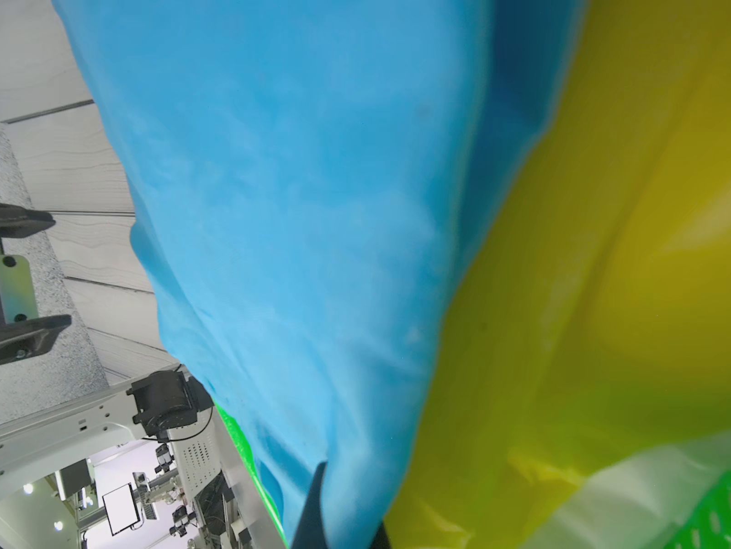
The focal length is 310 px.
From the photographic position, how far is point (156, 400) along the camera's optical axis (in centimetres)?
44.8

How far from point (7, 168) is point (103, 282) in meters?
0.216

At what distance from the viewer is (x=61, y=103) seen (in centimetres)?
42.6

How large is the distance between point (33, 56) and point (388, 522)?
64.2cm

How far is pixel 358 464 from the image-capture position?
7.3cm

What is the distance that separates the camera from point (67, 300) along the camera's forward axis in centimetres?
58.1

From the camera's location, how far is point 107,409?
0.416 metres

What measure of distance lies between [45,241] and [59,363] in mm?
247

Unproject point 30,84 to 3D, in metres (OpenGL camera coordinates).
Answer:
(-0.466, 0.246, -0.403)

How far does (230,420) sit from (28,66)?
56.6 cm

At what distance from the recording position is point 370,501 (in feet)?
0.227

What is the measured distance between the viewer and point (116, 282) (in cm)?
56.9

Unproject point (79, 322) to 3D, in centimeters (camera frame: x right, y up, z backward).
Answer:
(-61.9, -9.7, -60.8)

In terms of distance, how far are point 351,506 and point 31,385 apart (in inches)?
33.23

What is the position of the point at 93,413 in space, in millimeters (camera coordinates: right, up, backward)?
(-396, -188, -405)

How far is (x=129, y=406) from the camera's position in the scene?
431 mm

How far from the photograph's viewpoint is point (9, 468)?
1.102ft
